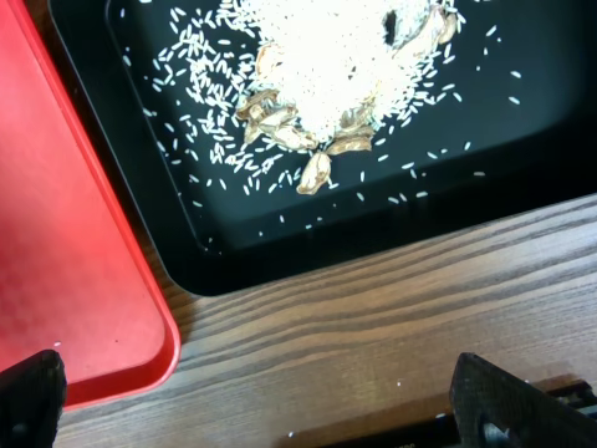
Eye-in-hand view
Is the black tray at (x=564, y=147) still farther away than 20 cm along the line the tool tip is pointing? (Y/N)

N.

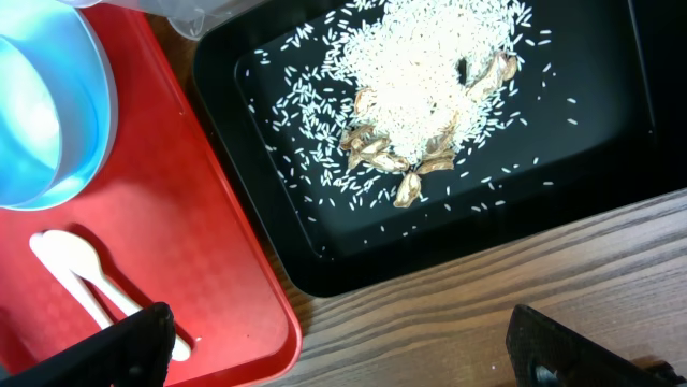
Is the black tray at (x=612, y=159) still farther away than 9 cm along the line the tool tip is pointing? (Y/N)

Y.

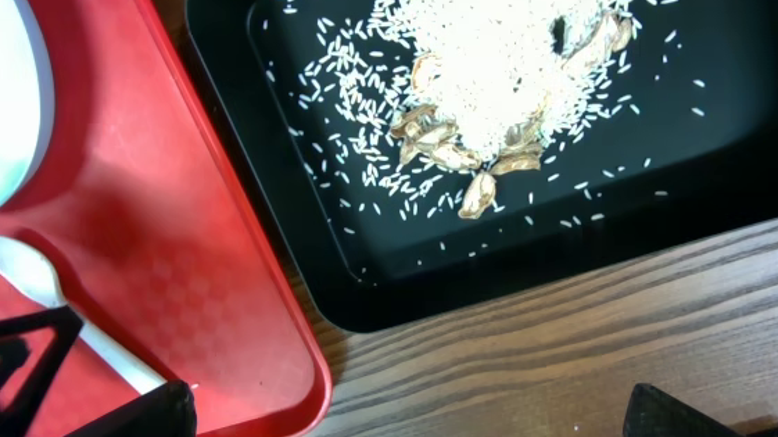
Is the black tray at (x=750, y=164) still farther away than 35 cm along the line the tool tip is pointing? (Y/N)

N.

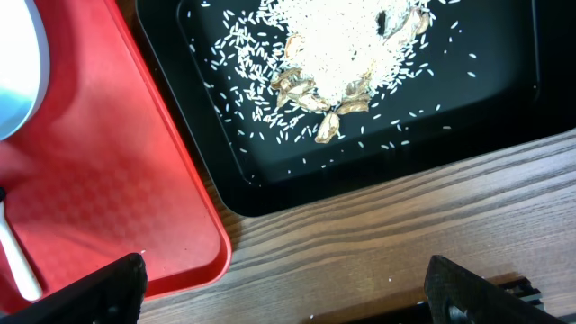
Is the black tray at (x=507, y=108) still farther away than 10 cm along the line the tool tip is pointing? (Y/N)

Y.

